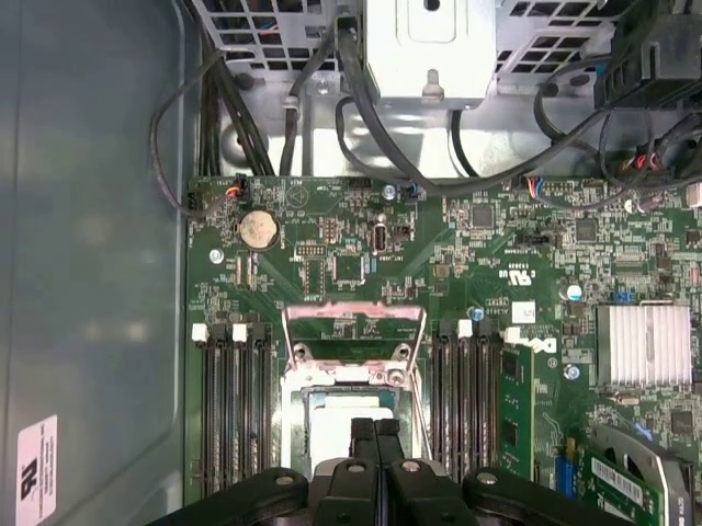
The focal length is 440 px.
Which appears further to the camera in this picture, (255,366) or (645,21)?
(255,366)

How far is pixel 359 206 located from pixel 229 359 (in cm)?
10.9

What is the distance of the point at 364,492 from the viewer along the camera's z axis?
96 millimetres

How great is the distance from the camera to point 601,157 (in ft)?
0.769

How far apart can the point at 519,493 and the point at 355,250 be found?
0.157 metres

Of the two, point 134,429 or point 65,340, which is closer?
point 65,340

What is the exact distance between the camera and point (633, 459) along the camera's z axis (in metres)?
0.184

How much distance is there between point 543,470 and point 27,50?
0.929ft

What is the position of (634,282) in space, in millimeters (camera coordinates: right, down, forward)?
(159, 8, 240)

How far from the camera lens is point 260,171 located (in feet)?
0.819

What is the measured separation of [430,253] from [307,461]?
13.0cm

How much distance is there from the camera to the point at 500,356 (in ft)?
0.746

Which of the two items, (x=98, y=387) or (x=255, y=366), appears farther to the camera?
(x=255, y=366)

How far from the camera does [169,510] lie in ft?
0.746

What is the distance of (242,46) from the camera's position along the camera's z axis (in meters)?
0.223

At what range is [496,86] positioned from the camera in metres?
0.256

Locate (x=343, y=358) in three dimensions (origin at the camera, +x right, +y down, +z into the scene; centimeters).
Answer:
(-0.2, 4.9, 23.6)
